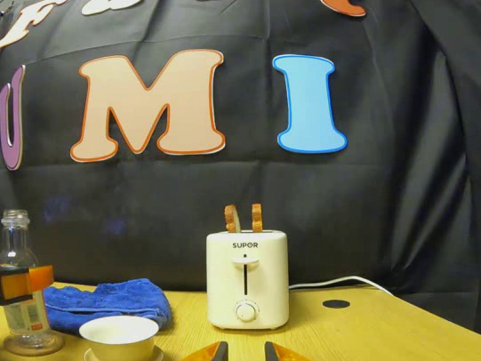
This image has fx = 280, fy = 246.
Question: Determine whether the white toaster at (x=246, y=255) is narrower than 30 cm. Answer yes or no.
Answer: yes

Question: Calculate the distance from the blue towel at (x=132, y=297) to the white toaster at (x=246, y=255). Use cm. Leave out the unit.
Answer: 23.5

